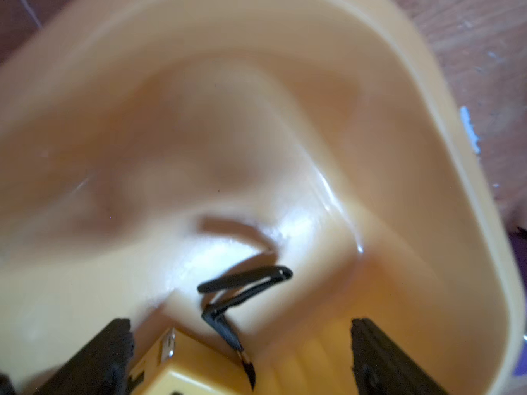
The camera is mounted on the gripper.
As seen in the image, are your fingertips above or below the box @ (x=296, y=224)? below
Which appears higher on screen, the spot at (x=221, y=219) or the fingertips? the spot at (x=221, y=219)
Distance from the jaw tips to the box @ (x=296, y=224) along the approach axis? 4.6 cm
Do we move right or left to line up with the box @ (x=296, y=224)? right
